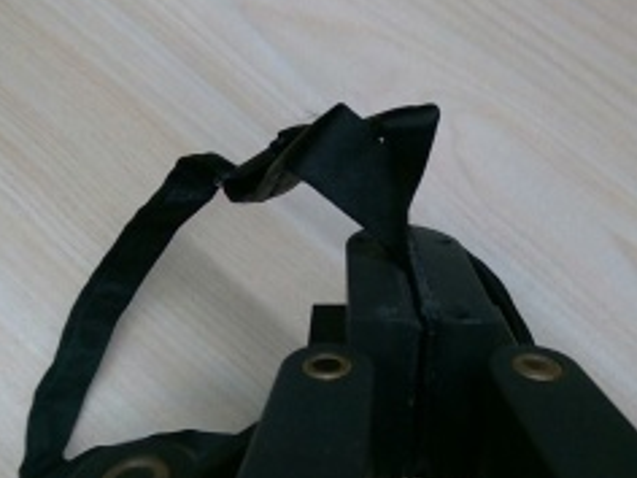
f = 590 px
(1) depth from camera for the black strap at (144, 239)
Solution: About 7.5 in from the camera.
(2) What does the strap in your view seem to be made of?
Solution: It seems to be made of fabric.
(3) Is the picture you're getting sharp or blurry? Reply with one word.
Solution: Blurry
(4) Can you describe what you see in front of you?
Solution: A twisted black strap rises in a loop above a pale surface with a wood-like grain. Its end comes down to dark gripper jaws at the bottom of the view, where brass-coloured round fittings show on the black parts.
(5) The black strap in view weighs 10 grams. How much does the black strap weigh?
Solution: 10 grams
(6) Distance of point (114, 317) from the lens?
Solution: The camera is 7.2 in from point (114, 317).
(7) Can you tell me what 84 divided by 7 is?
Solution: 84 divided by 7 is 12.
